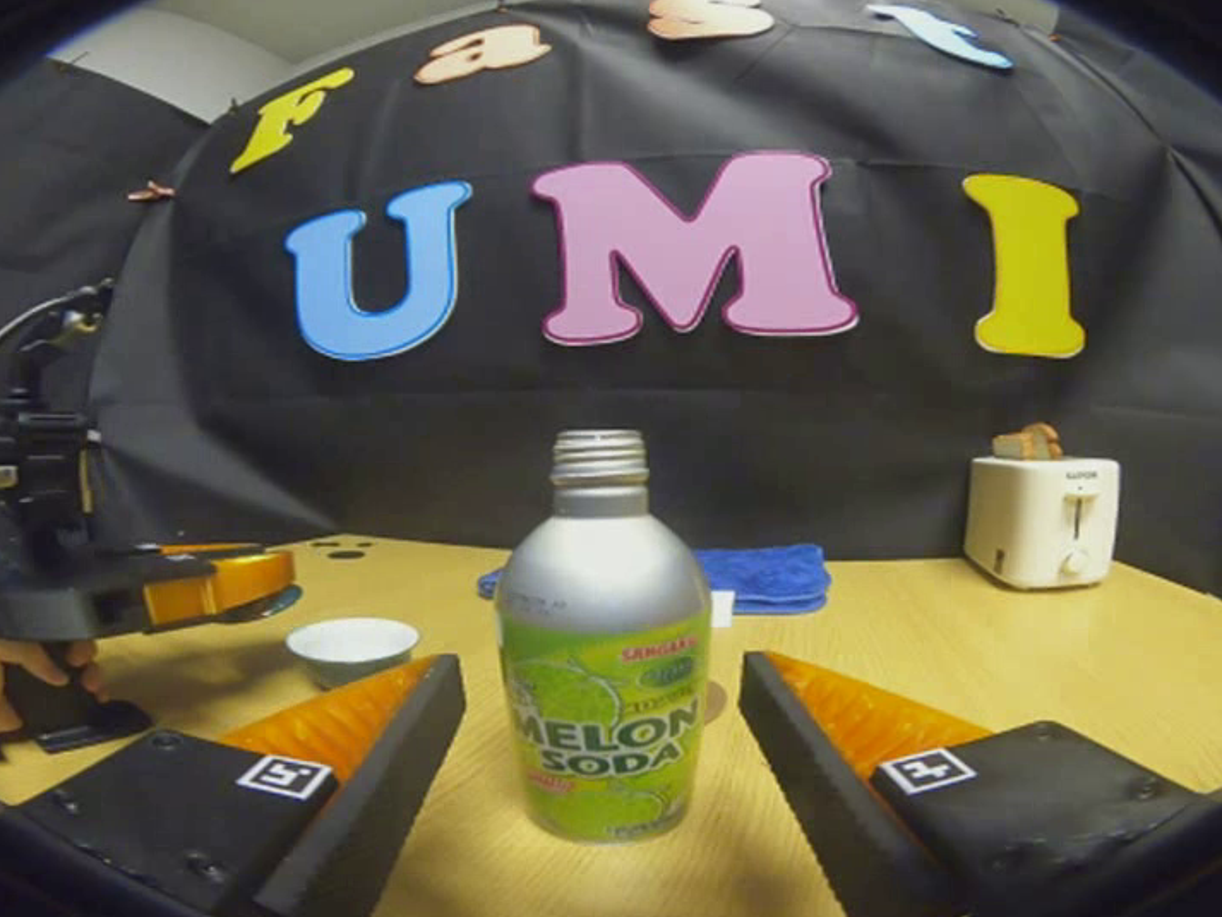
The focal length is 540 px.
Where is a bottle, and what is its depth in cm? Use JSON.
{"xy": [602, 671], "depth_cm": 12.8}
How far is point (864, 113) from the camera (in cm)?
47.4
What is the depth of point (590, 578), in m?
0.128
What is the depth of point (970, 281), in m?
0.477
